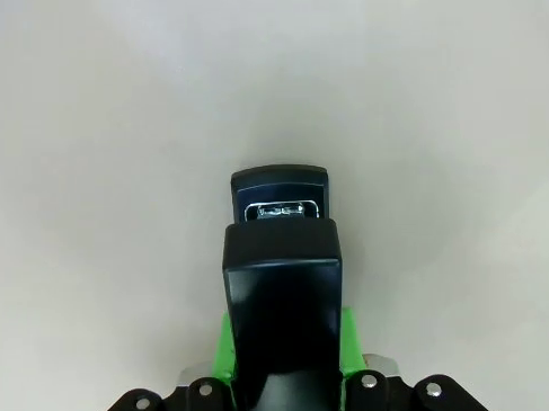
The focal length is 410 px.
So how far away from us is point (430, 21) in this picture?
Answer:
13.3cm
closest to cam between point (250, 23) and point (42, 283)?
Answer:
Point (250, 23)
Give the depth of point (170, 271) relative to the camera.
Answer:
15.6cm
